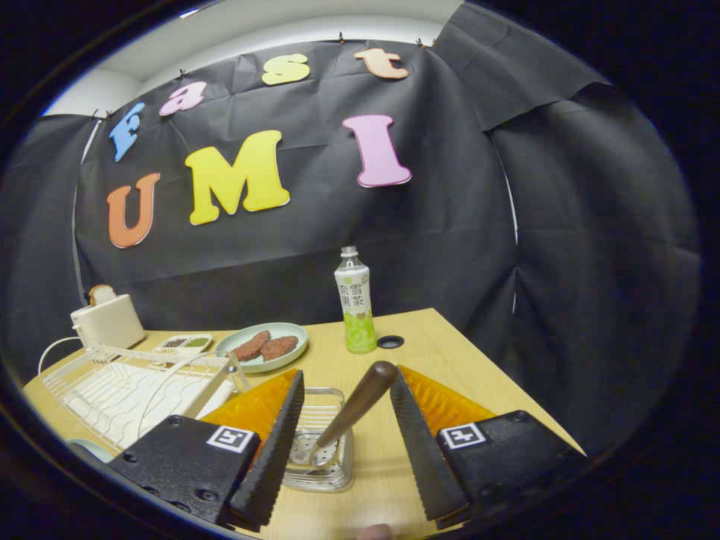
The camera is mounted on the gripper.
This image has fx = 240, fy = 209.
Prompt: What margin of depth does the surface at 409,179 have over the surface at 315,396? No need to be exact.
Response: 16 inches.

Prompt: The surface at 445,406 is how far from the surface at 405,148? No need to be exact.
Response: 31 inches.

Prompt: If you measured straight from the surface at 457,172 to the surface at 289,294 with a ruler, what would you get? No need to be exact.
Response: 28 inches.

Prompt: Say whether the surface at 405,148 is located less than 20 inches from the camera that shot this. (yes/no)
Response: No.

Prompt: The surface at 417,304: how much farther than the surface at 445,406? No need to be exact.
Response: 26 inches.

